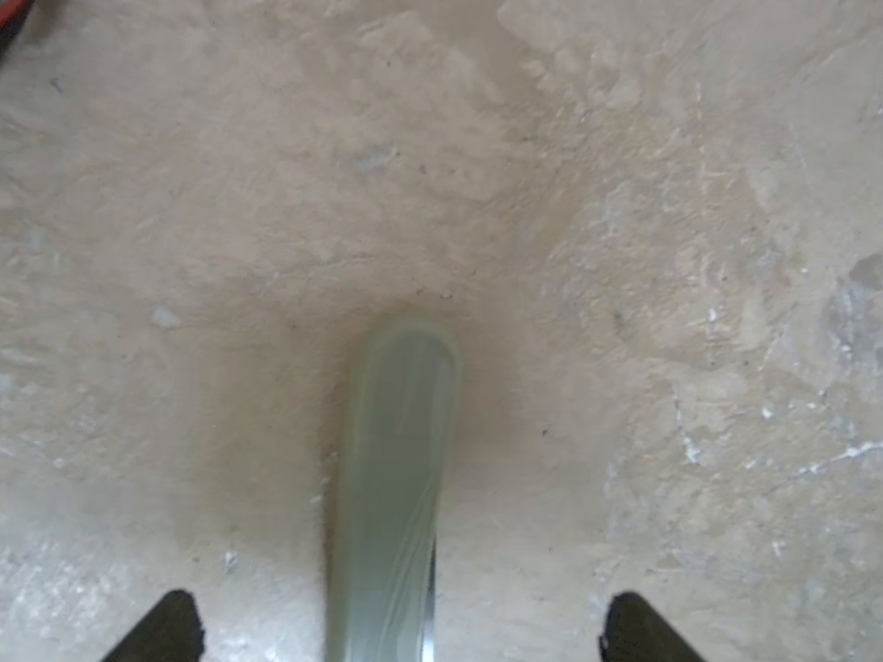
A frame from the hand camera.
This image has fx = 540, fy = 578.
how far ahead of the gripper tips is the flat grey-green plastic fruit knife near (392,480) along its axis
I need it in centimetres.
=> Approx. 2.8 cm.
